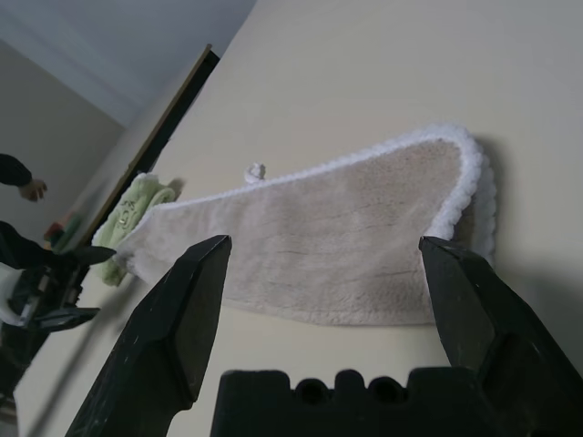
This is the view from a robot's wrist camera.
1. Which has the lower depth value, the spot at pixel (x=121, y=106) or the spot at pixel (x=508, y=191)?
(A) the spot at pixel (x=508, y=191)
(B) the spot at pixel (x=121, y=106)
(A)
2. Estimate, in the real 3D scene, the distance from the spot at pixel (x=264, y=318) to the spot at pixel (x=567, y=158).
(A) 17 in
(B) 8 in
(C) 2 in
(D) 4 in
(B)
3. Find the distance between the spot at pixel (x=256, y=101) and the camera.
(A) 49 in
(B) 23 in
(B)
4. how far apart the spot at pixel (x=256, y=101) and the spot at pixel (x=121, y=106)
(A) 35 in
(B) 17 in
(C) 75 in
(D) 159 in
(C)
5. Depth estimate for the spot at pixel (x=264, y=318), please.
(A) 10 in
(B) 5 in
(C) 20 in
(A)
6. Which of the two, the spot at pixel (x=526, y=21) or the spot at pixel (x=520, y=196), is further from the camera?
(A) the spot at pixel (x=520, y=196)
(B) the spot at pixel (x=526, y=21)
(B)
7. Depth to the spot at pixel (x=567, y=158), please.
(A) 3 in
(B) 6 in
(B)
